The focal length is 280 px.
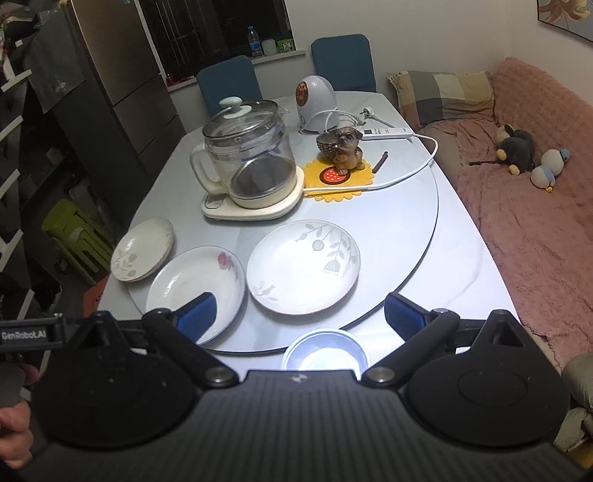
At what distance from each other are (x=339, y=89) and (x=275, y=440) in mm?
1752

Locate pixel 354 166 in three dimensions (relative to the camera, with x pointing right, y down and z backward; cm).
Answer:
(12.1, -13.7, -59.6)

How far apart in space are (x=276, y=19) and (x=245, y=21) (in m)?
0.193

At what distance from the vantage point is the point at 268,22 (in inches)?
52.87

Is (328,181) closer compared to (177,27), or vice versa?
(328,181)

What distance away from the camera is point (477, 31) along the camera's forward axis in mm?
1155

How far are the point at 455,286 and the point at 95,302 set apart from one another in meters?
1.868

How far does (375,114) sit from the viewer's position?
0.833 metres

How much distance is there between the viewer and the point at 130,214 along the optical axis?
1683mm

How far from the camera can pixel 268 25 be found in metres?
1.361

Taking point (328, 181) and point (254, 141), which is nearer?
point (254, 141)

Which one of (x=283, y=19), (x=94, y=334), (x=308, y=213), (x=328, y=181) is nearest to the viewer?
(x=94, y=334)

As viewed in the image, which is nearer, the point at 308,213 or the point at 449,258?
the point at 449,258

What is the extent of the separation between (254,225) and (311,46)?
1408mm

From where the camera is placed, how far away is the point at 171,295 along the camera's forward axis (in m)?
0.447

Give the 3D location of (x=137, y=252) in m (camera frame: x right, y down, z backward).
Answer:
(-0.386, 0.057, -0.570)

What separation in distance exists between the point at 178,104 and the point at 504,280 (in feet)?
6.775

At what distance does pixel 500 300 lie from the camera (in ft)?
1.153

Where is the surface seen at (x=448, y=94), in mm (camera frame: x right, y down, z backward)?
(896, -807, -1349)

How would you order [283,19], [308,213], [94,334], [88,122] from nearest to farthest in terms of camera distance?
[94,334], [308,213], [88,122], [283,19]

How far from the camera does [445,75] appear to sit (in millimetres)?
1376

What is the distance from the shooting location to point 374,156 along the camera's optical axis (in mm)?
638

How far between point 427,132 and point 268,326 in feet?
4.650
